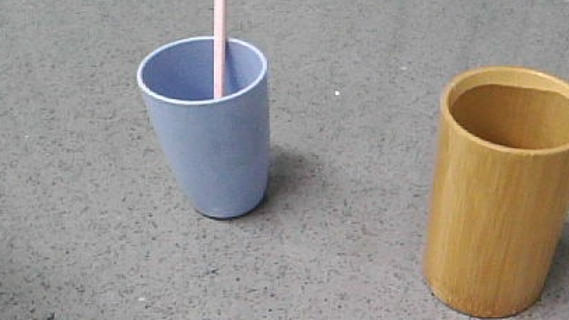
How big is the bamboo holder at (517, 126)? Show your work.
Real size ≈ 14.7 cm
Edge pixels: (456, 307), (531, 70)
Size in pixels = √((531 - 456)² + (307 - 70)²) = 249 px
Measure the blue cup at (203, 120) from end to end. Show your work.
Real size ≈ 11.8 cm
Edge pixels: (201, 37), (206, 214)
Size in pixels = √((206 - 201)² + (214 - 37)²) = 177 px
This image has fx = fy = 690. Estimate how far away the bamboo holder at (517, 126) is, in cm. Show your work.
Depth = focal length · real size / size in pixels = 690 · 14.7 / 249 = 40.7 cm
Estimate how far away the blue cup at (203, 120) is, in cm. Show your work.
Depth = focal length · real size / size in pixels = 690 · 11.8 / 177 = 46.0 cm
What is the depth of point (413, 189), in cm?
51.5
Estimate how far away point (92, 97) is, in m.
0.590
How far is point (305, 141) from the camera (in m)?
0.554
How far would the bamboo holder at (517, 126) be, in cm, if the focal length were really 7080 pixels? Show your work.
Depth = focal length · real size / size in pixels = 7080 · 14.7 / 249 = 418.0 cm
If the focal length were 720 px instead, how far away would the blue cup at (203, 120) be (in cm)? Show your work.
Depth = focal length · real size / size in pixels = 720 · 11.8 / 177 = 48.0 cm
